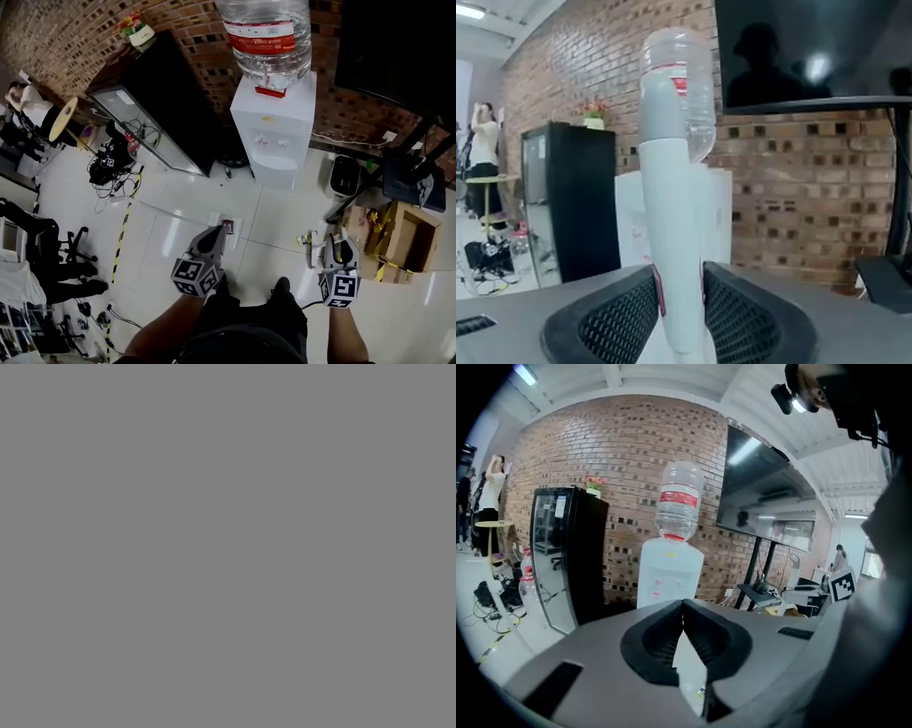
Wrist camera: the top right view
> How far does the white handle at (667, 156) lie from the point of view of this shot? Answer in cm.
Around 9.3 cm
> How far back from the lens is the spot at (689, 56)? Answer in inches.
Around 20.5 in
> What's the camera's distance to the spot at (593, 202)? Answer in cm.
Around 99.8 cm
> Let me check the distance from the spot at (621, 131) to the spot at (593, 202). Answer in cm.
Around 43.7 cm
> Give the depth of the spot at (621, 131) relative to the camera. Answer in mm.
Around 1102 mm
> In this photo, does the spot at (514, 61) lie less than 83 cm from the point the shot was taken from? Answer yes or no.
No
